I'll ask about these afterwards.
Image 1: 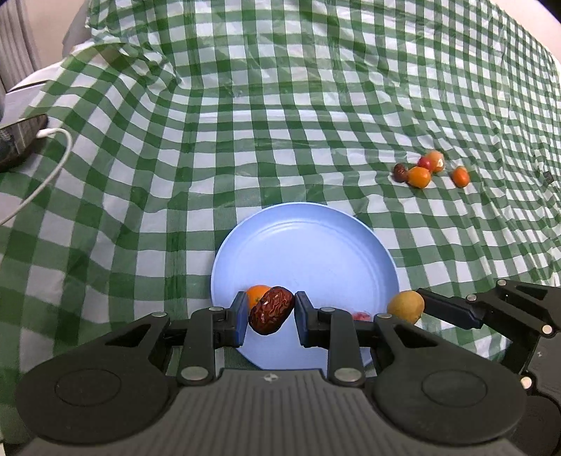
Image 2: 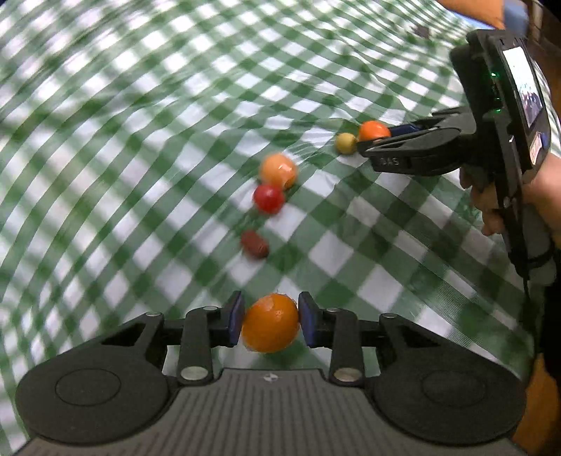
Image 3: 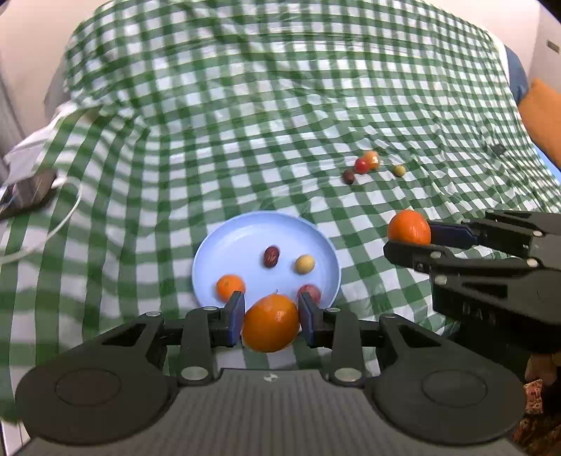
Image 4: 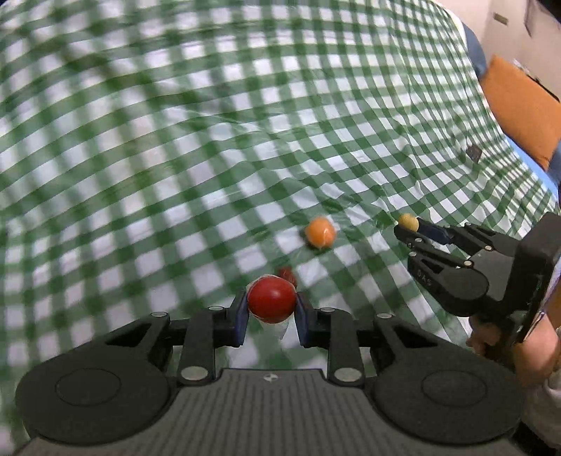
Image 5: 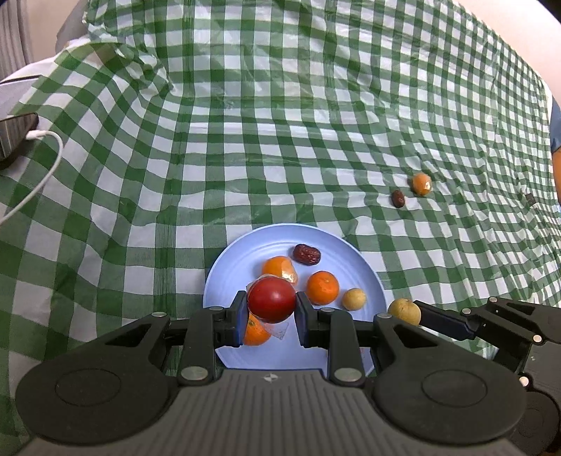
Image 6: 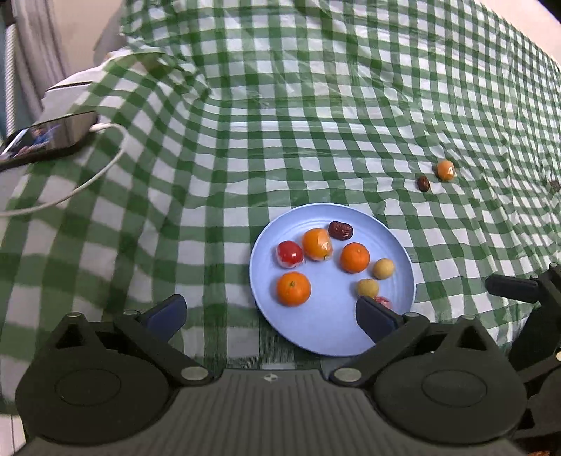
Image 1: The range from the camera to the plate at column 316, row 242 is 30 cm.
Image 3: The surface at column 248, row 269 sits 36 cm from the camera.
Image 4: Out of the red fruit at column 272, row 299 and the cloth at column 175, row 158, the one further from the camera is the cloth.
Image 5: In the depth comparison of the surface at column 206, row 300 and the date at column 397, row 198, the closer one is the surface at column 206, row 300.
